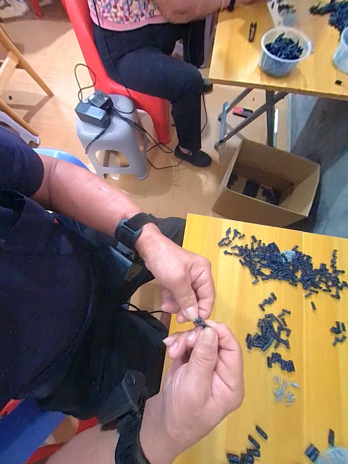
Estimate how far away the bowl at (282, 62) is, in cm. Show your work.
Edge pixels: (260, 47), (312, 47)
Actual size ≈ 16.7 cm
Size in the image = 312 − 260 = 52 px
Focal length ≈ 170 px
Distance from the camera = focal length × actual size / size in the image = 170 × 16.7 / 52 = 54.6 cm
